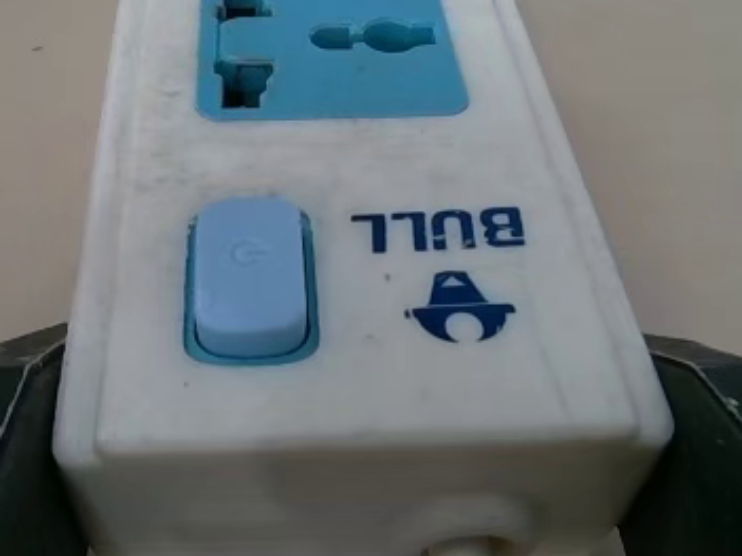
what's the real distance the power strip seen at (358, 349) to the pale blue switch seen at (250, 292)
Somewhere around 0.011 m.
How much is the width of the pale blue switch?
About 0.010 m.
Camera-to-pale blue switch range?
Approximately 0.074 m.
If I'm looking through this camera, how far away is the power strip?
0.074 m, roughly.
